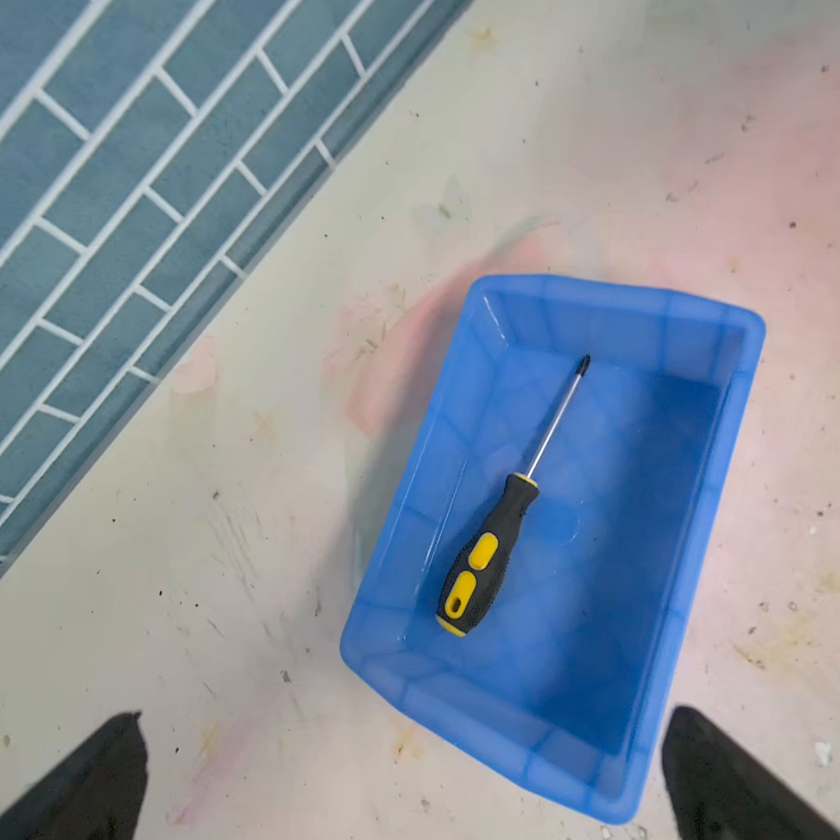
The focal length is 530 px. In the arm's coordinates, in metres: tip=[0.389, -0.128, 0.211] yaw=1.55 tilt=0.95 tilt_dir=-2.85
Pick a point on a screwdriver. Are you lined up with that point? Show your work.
Screwdriver: at (474, 582)
Spot straight below the gripper: (555, 685)
Gap right in the image ≈ -0.030 m
Gap up in the image ≈ 0.044 m
Image right, in the arm's axes = (cos(yaw), sin(yaw)) = (cos(1.55), sin(1.55)) = (0.021, 1.000)
Image up, in the arm's axes = (-sin(yaw), cos(yaw)) = (-1.000, 0.021)
Move = gap right × image right + gap up × image up = -0.030 × (0.021, 1.000) + 0.044 × (-1.000, 0.021) = (-0.045, -0.029) m
New position = tip + move = (0.389, -0.128) + (-0.045, -0.029) = (0.344, -0.157) m
Distance to move = √((-0.045)² + (-0.029)²) = 0.054 m
Lined up (within 0.02 m)? 0.054 ≥ 0.02, so no
